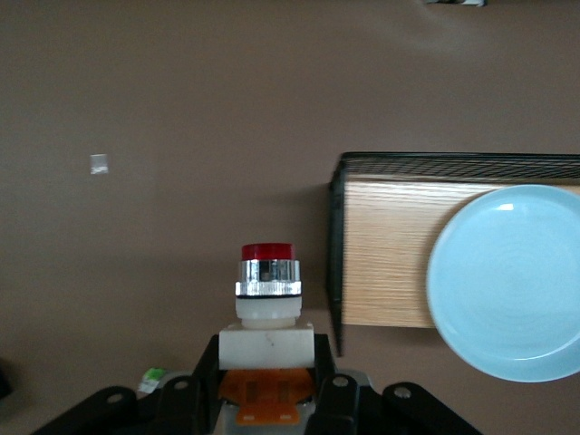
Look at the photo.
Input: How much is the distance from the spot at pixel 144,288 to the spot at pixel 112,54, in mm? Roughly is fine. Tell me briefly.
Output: Around 356 millimeters.
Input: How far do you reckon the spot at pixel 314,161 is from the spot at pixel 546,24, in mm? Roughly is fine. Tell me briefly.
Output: Straight line: 378 millimeters.
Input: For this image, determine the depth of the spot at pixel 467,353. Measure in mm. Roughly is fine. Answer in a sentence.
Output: The camera is 343 millimeters from the spot at pixel 467,353.
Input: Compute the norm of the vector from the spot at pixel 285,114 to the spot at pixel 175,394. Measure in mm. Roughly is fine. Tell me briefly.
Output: approx 454 millimeters
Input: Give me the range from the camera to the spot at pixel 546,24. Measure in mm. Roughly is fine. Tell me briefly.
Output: About 490 millimeters from the camera.
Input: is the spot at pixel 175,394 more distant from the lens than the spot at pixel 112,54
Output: No
